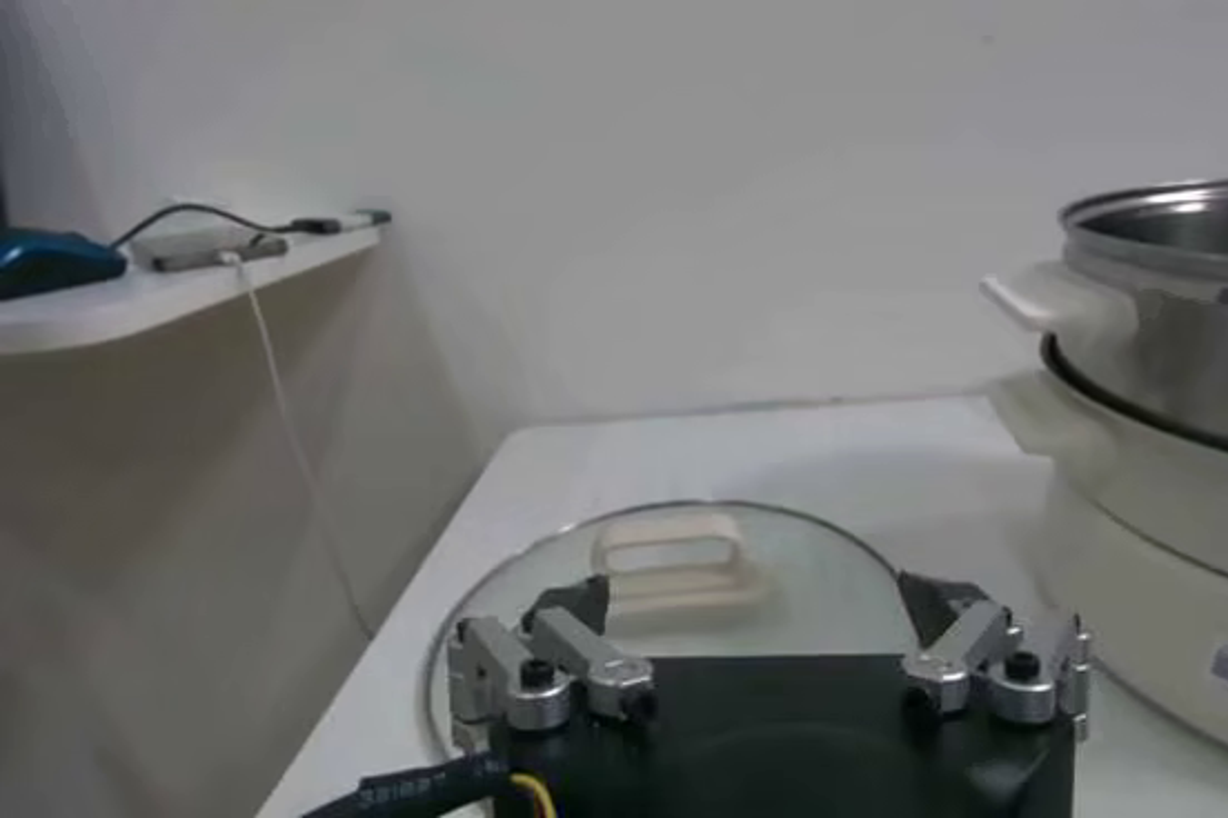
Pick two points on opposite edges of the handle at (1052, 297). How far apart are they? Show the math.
True span ≈ 6.8 cm
Edges: (985, 294), (1132, 302)
Span in the image = √((1132 − 985)² + (302 − 294)²) = 147 px
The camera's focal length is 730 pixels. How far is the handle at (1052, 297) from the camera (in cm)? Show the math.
Distance = focal length × true span / span in the image = 730 × 6.8 / 147 = 33.8 cm
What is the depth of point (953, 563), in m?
0.476
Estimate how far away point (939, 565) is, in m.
0.477
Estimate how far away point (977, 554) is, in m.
0.485
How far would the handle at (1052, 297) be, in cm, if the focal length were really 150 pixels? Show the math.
Distance = focal length × true span / span in the image = 150 × 6.8 / 147 = 6.9 cm
